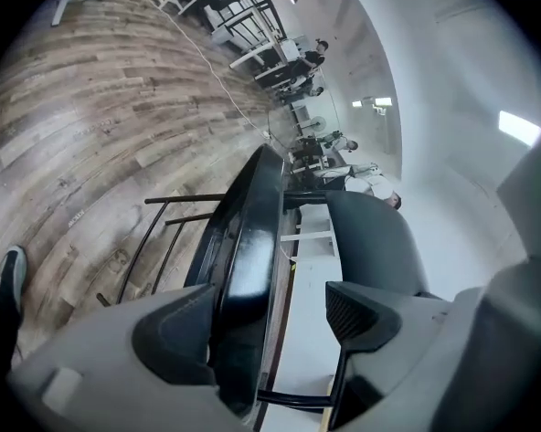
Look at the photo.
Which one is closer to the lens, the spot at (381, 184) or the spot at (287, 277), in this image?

the spot at (381, 184)

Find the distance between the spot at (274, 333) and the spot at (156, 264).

about 1.56 m

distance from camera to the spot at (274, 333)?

about 1.36 m

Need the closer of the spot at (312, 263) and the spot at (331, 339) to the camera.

the spot at (331, 339)

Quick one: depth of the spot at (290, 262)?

about 2.14 m

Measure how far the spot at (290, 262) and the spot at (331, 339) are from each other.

about 1.23 m

